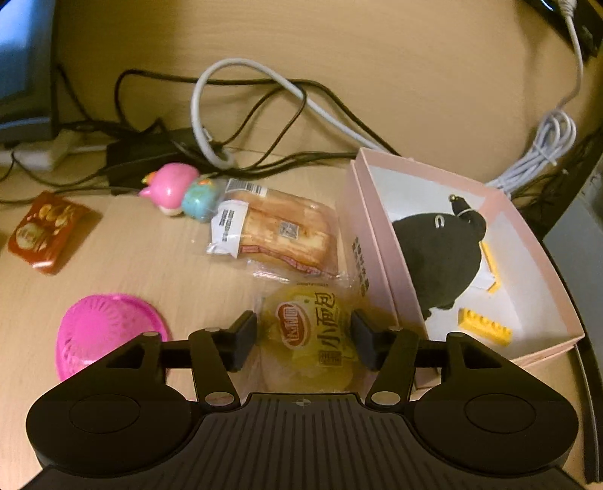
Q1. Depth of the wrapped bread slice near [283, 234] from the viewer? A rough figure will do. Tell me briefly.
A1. Roughly 19 cm from the viewpoint.

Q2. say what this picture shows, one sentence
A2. A black two-fingered gripper is over a light wooden desk with packaged snacks, small toys, a pink basket and an open box on it.

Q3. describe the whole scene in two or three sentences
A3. A light wood desktop holds wrapped bread, a small snack packet, a pink basket and a couple of small colourful toys. An open pink box with a white interior sits on the right with a dark toy and yellow pieces inside. Black and white cables run along the back, and a black gripper reaches in from the bottom.

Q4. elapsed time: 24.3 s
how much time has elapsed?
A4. 24.3 s

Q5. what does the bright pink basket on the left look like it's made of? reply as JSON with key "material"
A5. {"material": "plastic"}

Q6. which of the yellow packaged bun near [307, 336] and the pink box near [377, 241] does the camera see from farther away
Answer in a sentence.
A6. The more distant is the pink box.

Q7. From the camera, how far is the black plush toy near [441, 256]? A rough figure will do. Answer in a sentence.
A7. That's 17 cm.

